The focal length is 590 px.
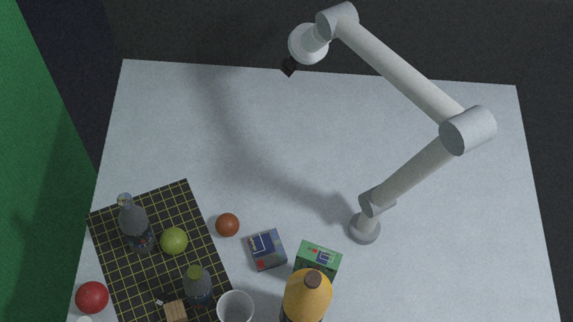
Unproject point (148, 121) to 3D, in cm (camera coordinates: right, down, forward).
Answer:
(-35.4, -10.3, 150.6)

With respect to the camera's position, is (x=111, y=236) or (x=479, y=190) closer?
(x=111, y=236)

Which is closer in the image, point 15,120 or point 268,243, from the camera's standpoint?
point 268,243

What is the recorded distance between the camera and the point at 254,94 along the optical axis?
1.567 meters

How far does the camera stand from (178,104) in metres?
1.536

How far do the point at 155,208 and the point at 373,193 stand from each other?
523 mm

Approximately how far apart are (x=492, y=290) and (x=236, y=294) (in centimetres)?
59.0

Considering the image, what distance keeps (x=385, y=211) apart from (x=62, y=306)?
117.0 centimetres

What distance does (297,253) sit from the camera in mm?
1165

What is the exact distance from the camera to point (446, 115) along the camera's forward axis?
85.8 cm

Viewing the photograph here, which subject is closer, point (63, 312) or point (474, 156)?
point (474, 156)

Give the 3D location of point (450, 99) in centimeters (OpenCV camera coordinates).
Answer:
(24.4, -9.1, 87.3)

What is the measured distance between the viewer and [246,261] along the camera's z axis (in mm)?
1340

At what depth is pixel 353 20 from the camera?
1.052 meters

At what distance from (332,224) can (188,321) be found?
1.310ft

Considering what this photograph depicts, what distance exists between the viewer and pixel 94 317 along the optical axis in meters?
1.145

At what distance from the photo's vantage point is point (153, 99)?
5.050 feet
